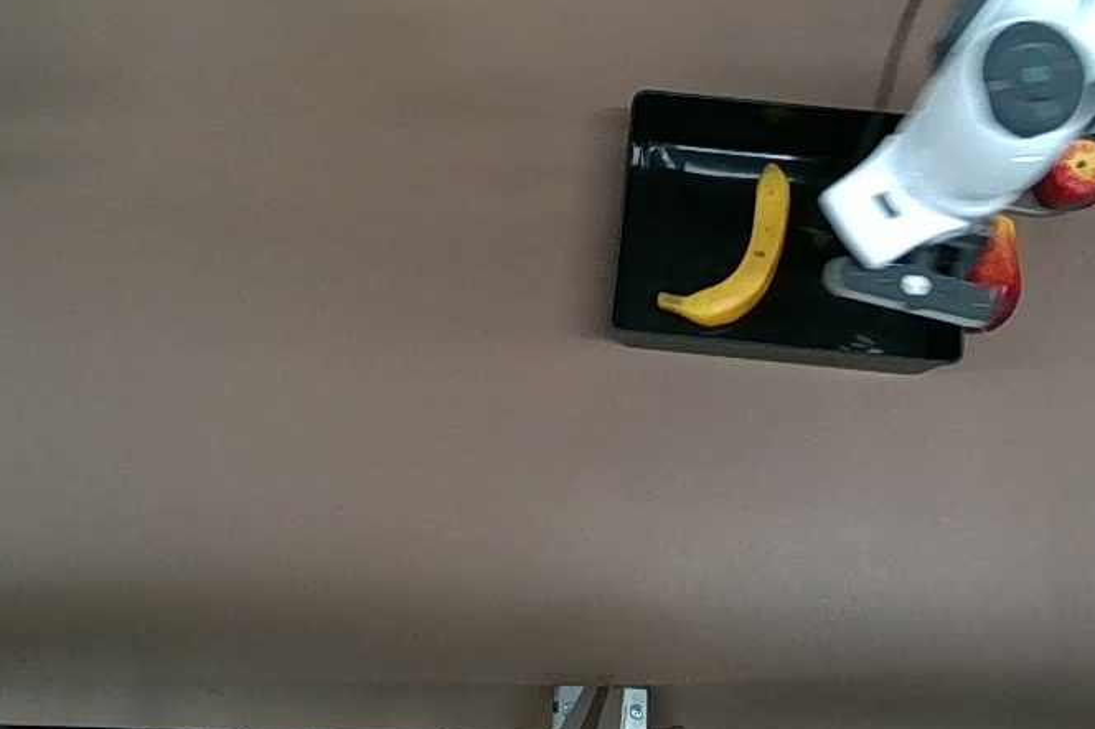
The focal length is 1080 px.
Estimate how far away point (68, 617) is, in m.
0.991
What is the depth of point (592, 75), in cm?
117.0
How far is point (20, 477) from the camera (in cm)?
102.9
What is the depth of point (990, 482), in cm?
102.8
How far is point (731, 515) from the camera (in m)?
1.018
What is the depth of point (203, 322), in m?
1.077
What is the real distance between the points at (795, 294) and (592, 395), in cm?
22.8
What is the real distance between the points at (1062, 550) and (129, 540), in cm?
87.7
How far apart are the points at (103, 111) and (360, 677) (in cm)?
64.6
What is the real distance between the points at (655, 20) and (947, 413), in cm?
51.5
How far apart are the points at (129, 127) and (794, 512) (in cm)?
79.5
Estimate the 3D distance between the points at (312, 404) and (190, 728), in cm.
30.0
